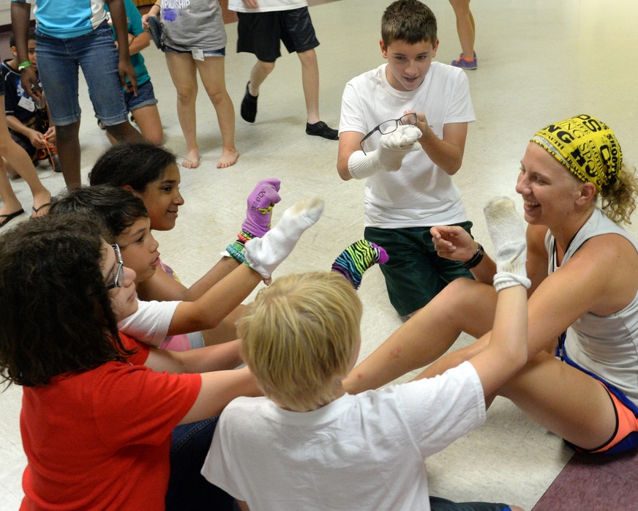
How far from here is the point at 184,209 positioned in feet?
10.6

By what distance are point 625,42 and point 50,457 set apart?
5.46m

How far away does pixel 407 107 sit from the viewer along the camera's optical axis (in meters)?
2.23

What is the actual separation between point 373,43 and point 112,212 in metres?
4.87

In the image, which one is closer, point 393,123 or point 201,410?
point 201,410

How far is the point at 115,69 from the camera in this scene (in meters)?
3.07

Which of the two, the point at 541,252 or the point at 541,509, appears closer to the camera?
the point at 541,509

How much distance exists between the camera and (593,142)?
1477 mm

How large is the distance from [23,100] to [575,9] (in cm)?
528

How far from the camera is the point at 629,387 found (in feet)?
5.09

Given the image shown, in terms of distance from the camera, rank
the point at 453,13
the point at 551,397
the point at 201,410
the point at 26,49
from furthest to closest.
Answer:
the point at 453,13 → the point at 26,49 → the point at 551,397 → the point at 201,410

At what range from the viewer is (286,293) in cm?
104

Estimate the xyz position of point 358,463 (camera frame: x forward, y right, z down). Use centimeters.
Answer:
(106, 6, 32)

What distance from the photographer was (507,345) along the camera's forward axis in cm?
118

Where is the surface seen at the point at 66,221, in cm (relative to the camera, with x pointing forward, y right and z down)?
(123, -45, -6)

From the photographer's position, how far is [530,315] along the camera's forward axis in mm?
1412

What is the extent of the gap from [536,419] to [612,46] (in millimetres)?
4555

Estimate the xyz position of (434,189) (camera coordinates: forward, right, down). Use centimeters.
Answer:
(224, 37, -21)

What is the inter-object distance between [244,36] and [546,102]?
1.81m

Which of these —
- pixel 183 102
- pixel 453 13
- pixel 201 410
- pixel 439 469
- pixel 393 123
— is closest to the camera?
pixel 201 410

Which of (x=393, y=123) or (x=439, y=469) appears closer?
(x=439, y=469)

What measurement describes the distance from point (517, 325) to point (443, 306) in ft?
1.47

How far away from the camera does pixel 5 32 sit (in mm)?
8179
